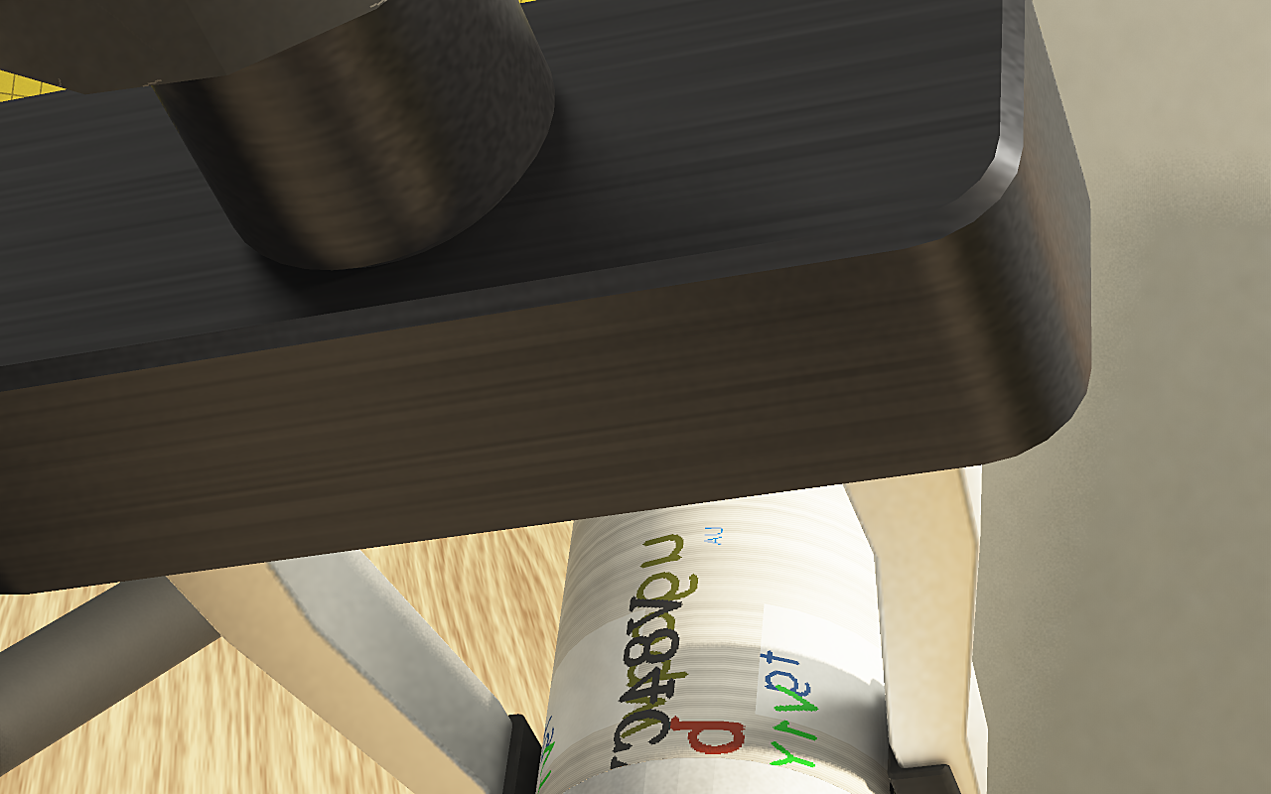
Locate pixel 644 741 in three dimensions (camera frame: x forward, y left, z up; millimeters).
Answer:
(444, -1, -51)

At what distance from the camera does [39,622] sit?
0.98 metres

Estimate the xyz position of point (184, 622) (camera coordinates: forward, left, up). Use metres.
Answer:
(0.657, 0.098, -0.049)

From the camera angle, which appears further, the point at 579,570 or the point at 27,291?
the point at 579,570

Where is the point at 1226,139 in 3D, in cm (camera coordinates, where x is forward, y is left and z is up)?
(259.7, -50.9, 22.2)

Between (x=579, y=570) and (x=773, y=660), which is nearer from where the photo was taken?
(x=773, y=660)

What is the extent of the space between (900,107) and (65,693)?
32.6cm

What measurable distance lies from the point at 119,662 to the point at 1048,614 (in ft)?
7.09

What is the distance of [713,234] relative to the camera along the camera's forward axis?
0.34 m

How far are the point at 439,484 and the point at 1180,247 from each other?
2.31m

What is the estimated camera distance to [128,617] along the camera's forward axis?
0.65 m

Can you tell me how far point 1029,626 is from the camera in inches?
108.40

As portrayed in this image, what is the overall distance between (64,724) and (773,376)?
1.017 ft

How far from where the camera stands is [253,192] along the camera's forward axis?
35.0cm

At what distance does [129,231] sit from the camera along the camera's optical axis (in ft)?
1.24

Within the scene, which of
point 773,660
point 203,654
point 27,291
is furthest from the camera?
point 203,654

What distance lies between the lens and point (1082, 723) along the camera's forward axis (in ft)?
8.95

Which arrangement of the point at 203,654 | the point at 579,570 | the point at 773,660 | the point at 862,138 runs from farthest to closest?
the point at 203,654, the point at 579,570, the point at 773,660, the point at 862,138

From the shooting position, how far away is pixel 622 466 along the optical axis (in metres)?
0.37

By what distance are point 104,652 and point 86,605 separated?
0.02 meters

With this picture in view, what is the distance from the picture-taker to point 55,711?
620mm

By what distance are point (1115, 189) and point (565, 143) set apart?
7.697ft
